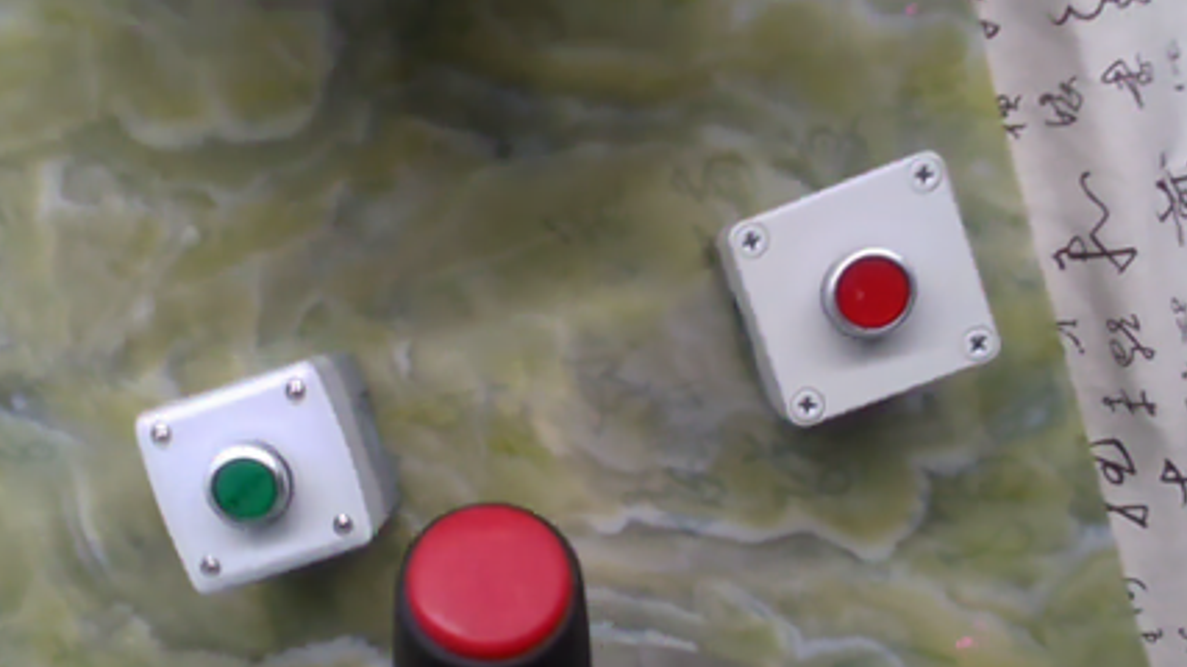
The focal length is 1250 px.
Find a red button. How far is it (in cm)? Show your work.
Pixel: (874, 287)
Edges: (832, 293), (913, 293)
Size in the image = 913 − 832 = 81 px
True size ≈ 2.6 cm
Distance from the camera = focal length × true size / size in the image = 1250 × 2.6 / 81 = 40.1 cm
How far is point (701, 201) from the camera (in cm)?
50.4
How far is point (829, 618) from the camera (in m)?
0.530
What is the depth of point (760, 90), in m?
0.495
